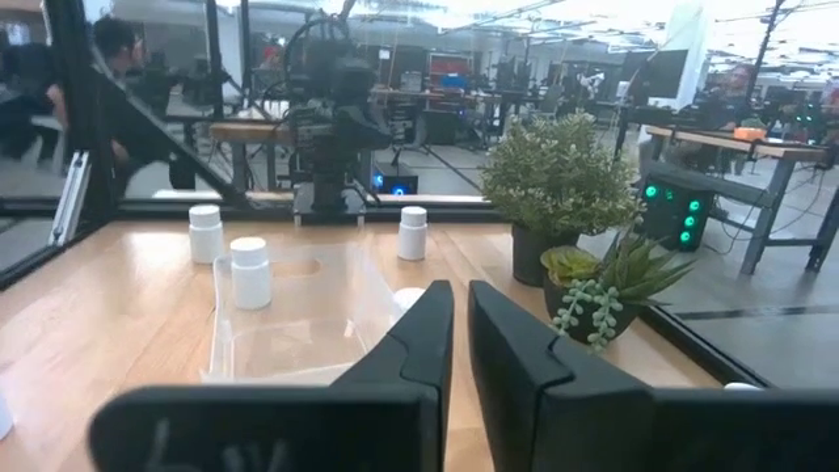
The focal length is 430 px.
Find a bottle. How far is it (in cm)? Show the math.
Location: (205, 214)
Edge pixels: (203, 204), (208, 262)
Size in pixels = sqrt((208 - 203)^2 + (262 - 204)^2) = 58 px
Physical size: about 7.6 cm
Depth = focal length * physical size / size in pixels = 430 * 7.6 / 58 = 56.3 cm
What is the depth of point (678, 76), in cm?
336.8
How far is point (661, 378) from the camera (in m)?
0.394
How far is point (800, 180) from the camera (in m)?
3.230
